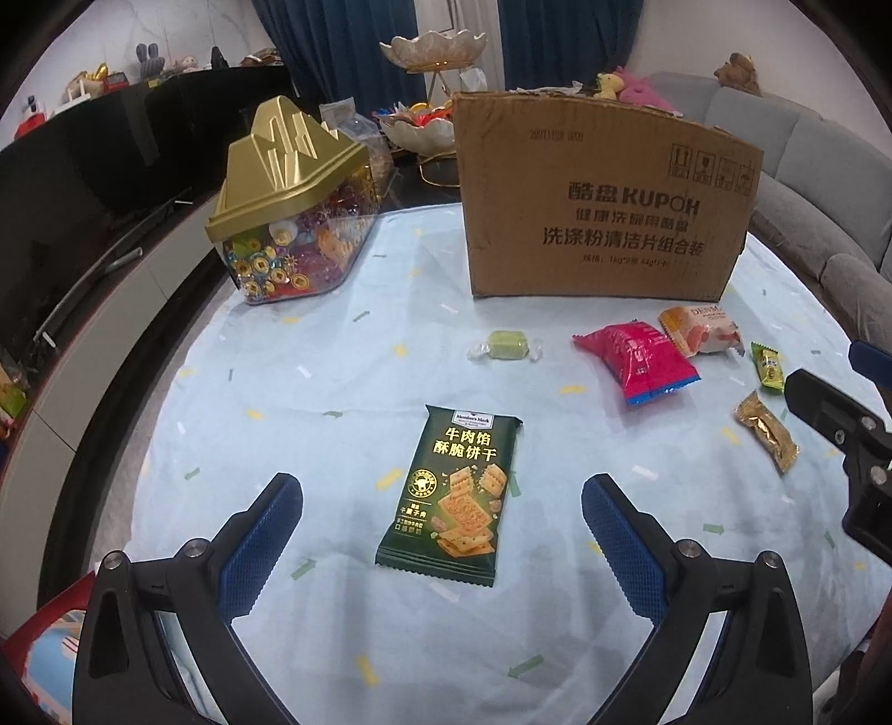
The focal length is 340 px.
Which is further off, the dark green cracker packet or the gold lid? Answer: the gold lid
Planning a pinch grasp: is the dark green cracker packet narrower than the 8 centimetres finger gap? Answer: yes
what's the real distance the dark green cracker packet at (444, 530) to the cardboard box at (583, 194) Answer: 21.0 centimetres
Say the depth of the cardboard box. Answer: 18.4 centimetres
